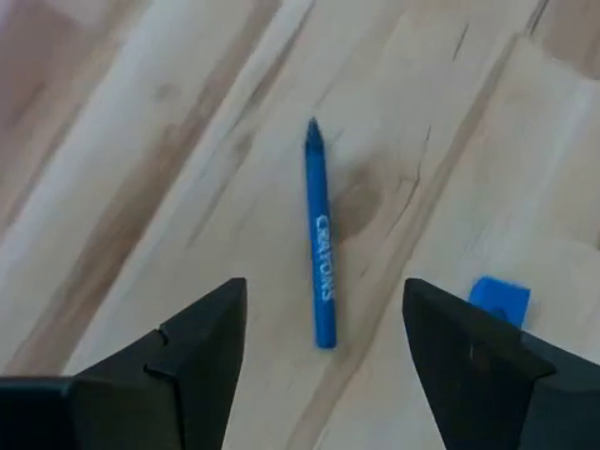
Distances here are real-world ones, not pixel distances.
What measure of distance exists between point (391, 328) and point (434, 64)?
0.112m

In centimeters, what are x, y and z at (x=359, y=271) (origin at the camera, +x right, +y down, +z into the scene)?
(2.4, 1.9, 16.4)

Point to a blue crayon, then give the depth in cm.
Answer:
(319,238), 15.8 cm

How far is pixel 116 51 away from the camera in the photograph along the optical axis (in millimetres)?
160

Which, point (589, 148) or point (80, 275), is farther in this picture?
point (589, 148)

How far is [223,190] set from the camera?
0.161 m

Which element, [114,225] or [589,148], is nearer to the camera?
[114,225]

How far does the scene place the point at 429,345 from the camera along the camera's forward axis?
0.300 ft

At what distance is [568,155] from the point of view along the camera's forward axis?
17.6 centimetres

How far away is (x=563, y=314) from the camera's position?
17.2cm

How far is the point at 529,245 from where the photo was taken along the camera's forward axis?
172 mm

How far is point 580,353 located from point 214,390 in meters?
0.168

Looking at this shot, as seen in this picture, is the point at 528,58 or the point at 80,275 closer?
the point at 80,275

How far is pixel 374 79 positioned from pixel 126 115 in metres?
0.101

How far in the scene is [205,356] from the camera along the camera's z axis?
70 mm

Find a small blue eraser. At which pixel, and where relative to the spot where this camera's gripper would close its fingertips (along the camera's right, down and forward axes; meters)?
(498, 300), offset (0.072, 0.011, 0.055)

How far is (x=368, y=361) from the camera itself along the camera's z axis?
0.163 metres

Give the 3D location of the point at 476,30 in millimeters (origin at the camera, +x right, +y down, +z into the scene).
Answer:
(76, -84, 175)

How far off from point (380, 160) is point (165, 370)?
13.0 cm
